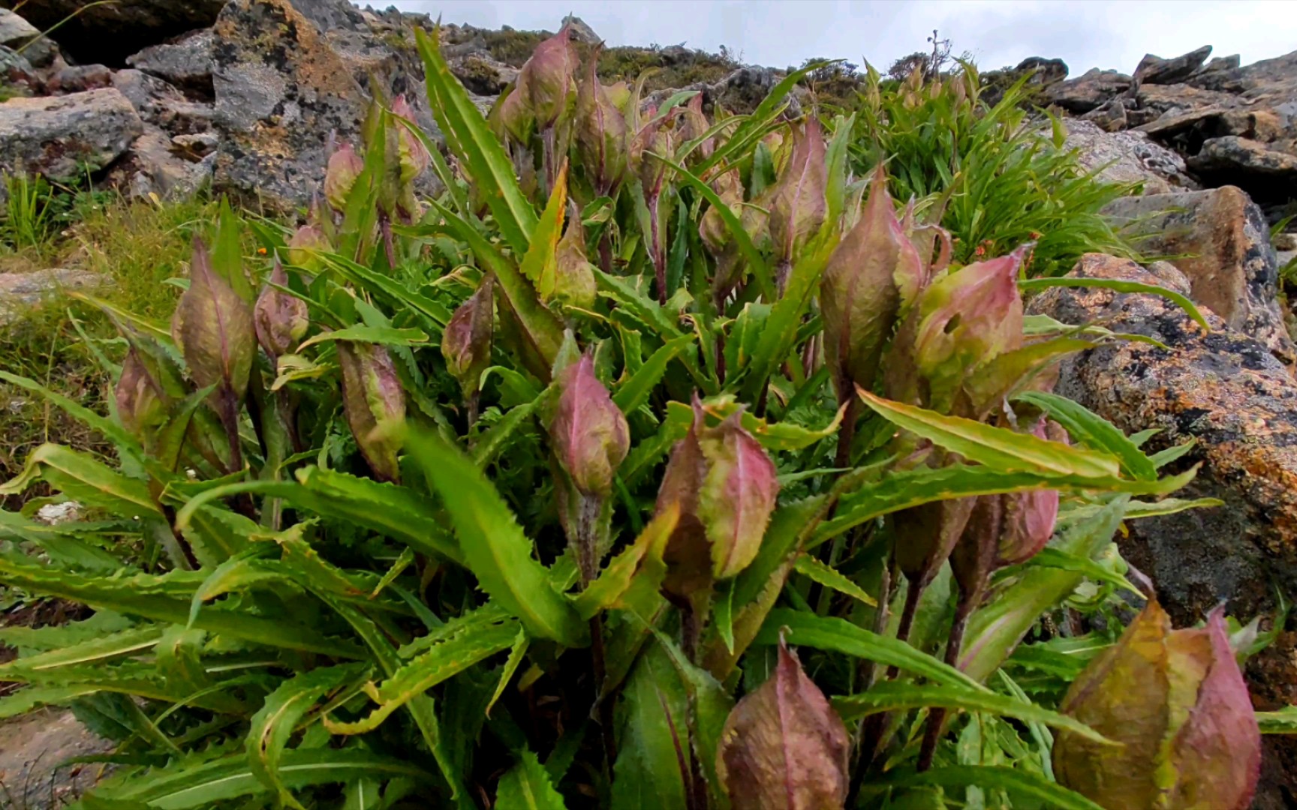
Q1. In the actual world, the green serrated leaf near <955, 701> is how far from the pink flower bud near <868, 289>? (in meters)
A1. 0.159 metres

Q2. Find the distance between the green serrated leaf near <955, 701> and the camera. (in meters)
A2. 0.316 metres

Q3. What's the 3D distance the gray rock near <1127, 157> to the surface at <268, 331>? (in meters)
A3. 2.899 metres

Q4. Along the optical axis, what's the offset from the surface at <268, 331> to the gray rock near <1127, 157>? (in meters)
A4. 2.254 metres

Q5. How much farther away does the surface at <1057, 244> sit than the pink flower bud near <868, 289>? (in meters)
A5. 1.174 metres

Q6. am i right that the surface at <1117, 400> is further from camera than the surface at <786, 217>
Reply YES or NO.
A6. YES

